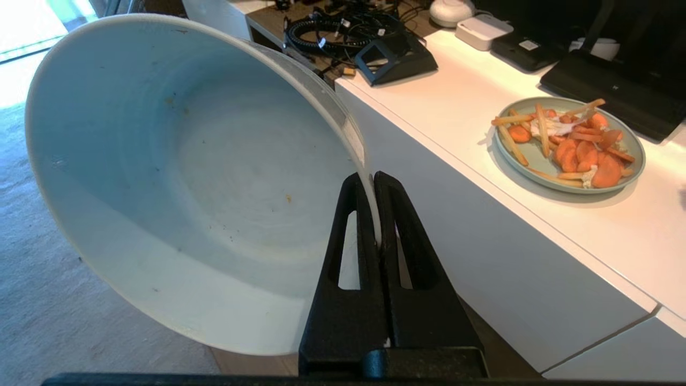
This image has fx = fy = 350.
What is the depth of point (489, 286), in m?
0.590
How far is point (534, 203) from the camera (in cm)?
46.2
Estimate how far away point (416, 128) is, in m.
0.565
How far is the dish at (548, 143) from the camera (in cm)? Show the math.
Real span ≈ 20.2 cm
Endpoints: (495, 140), (642, 150)
Apparent span = √((642 - 495)² + (150 - 140)²) = 147 px
Depth = focal length × real span / apparent span = 350 × 20.2 / 147 = 48.1 cm
